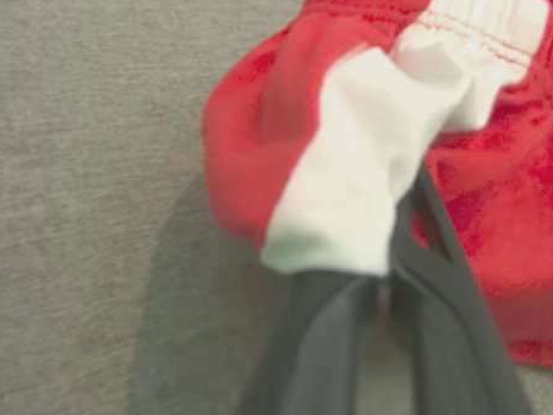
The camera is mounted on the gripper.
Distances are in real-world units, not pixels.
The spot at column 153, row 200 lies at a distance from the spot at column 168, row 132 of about 0.024 metres.
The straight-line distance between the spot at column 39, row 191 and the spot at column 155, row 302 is 0.041 metres.
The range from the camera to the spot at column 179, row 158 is 0.181 metres.
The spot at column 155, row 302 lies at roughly 0.158 metres from the camera.
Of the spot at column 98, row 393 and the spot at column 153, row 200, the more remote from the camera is the spot at column 153, row 200.
